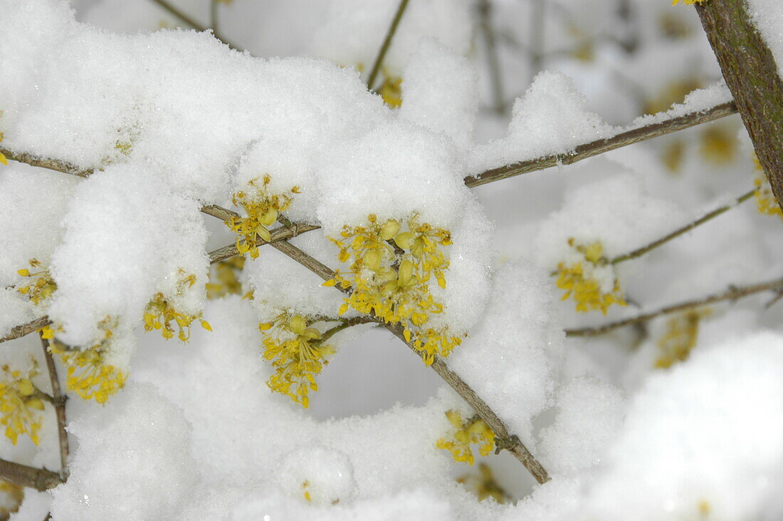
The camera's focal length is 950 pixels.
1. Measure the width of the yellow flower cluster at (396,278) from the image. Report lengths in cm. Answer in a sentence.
It measures about 3 cm.
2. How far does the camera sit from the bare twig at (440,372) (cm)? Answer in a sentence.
It's roughly 24 cm from the lens.
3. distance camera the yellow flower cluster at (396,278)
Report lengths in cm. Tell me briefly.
Depth: 21 cm.
